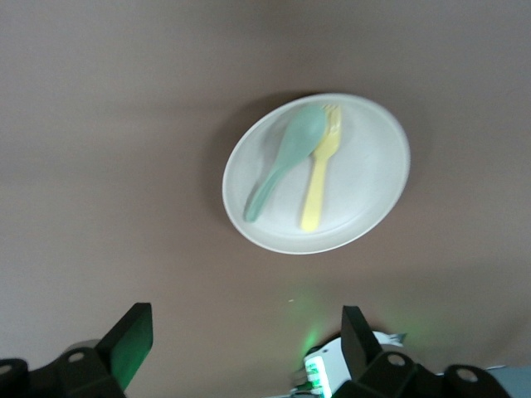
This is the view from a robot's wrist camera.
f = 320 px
Question: Which way is the round pale plate at (365,177) from the hand, and how far along each of the hand's axes?
Answer: 12.3 cm right, 7.2 cm up and 21.7 cm forward

Question: How far away from the fingertips is the pale yellow fork at (319,170)?
Answer: 22.4 cm

Question: For the hand to aim right at the grey-green spoon at (286,158), up or down according to its camera?
Answer: up

Question: Report the distance the grey-green spoon at (286,158) lies ahead of the fingertips along the gripper's heading.
Answer: 17.0 cm

